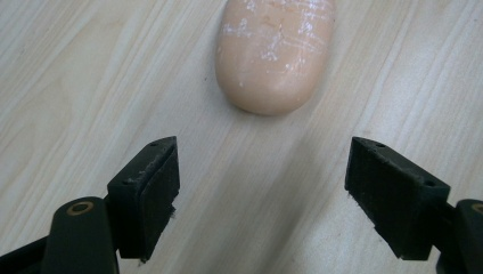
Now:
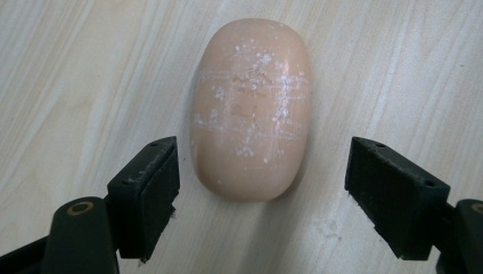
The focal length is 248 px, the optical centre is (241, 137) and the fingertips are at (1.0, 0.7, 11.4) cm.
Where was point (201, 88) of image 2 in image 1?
[233, 2]
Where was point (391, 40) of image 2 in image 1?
out of view
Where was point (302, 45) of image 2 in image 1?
out of view
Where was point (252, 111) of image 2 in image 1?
[280, 22]
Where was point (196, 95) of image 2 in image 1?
[227, 9]
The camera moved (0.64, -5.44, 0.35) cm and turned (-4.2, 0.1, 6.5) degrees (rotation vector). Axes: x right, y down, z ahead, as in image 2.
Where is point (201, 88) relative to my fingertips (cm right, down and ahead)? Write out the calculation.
Match in image 1: (233, 2)
Lens distortion: small
With the camera's turn undone = (233, 2) rotated by (4.2, -0.1, -6.5) degrees = (215, -21)
Parallax in y = -21 - 88 = -109 px
Pixels from centre = -21 - 137 = -158 px
Depth = (focal length · move down - pixels from centre · move ahead) / parallax = (248 · (-5.44) - (-158) · 0.35) / (-109) = (-1349.12 - (-55.3)) / (-109) = -1293.82 / (-109) = 11.9 cm
Right of the camera = (x - centre x) · depth / focal length = (201 - 241) · 11.9 / 248 = -1.9 cm
Down from the camera = (y - centre y) · depth / focal length = (88 - 137) · 11.9 / 248 = -2.4 cm
From the fingertips = (right, down, depth) - fingertips = (-1.9, -2.4, 11.9) - (1.0, 0.7, 11.4) = (-2.9, -3.1, 0.5) cm
If I closed now, would that point be between the fingertips? no
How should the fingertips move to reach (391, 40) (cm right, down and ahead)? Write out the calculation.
Match in image 1: out of view, so can't triangulate
Depth by eye ≈ 13.7 cm
Right of the camera = (x - centre x) · depth / focal length = (391 - 241) · 13.7 / 248 = 8.3 cm
Down from the camera = (y - centre y) · depth / focal length = (40 - 137) · 13.7 / 248 = -5.4 cm
From the fingertips = (right, down, depth) - fingertips = (8.3, -5.4, 13.7) - (1.0, 0.7, 11.4) = (7.3, -6.1, 2.3) cm
If I closed now, would that point be between the fingertips? no
